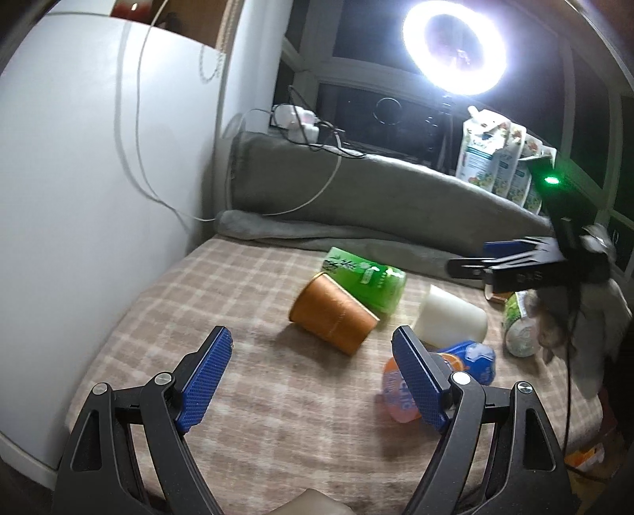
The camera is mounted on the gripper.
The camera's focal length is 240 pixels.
Depth order question: does the spot at pixel x=390, y=378 come after the spot at pixel x=282, y=224 going away from the camera?
Answer:
No.
How far is the plaid mat at x=277, y=404 located from the spot at pixel x=144, y=315? Answer in a sentence.
Answer:
In the real scene, the plaid mat at x=277, y=404 and the spot at pixel x=144, y=315 are separated by 200 millimeters, point to point.
Say which is more distant from the camera: the spot at pixel x=220, y=113 or the plaid mat at x=277, y=404. Answer in a sentence.
Answer:
Seen from the camera, of the spot at pixel x=220, y=113 and the plaid mat at x=277, y=404 the further one is the spot at pixel x=220, y=113.
Compare the depth of the spot at pixel x=415, y=445 and the spot at pixel x=237, y=84; which is closer to the camera? Answer in a sentence.
Answer:
Of the spot at pixel x=415, y=445 and the spot at pixel x=237, y=84, the one in front from the camera's view is the spot at pixel x=415, y=445.
How far from the camera would you say the spot at pixel x=144, y=315 is? Answer in a sentence.
Answer:
In this image, the depth of the spot at pixel x=144, y=315 is roughly 250 millimeters.
what is distance of the spot at pixel x=230, y=241 to the camera
Answer in a sentence.
Answer:
The camera's distance to the spot at pixel x=230, y=241 comes out to 448 millimeters.
